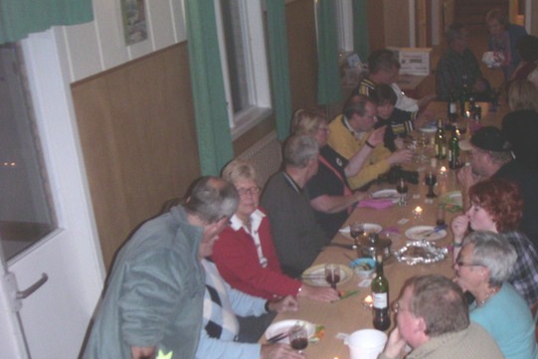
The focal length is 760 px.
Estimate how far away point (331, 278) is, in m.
3.499
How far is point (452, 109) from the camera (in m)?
6.003
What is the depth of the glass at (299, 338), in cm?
282.6
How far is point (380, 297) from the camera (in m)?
3.171
